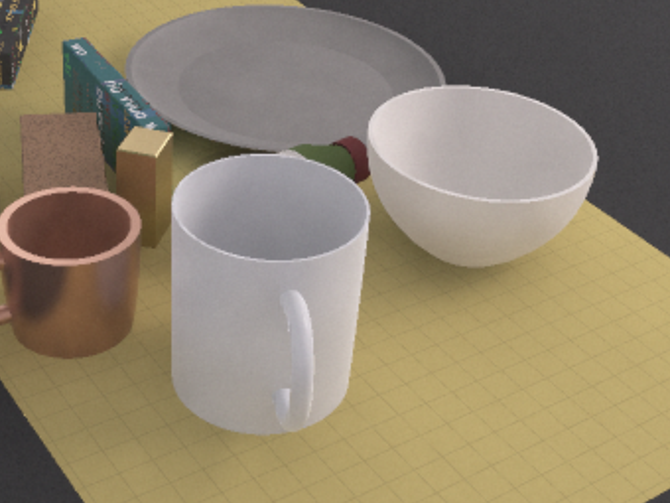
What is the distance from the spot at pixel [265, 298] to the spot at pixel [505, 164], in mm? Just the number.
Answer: 276
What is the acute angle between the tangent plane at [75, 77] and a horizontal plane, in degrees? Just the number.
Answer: 90
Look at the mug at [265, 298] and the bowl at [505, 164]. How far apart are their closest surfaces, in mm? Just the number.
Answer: 67
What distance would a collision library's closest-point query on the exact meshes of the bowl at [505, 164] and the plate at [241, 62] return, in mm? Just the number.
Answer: 40
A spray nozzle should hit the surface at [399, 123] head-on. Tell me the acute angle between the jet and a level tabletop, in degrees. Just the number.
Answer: 10
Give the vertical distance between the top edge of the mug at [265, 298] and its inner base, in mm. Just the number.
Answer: 98
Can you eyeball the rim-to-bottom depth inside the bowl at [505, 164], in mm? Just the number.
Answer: 62
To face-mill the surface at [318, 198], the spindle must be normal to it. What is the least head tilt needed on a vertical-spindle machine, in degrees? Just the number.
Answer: 90
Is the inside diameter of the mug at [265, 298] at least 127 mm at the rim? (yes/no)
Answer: no
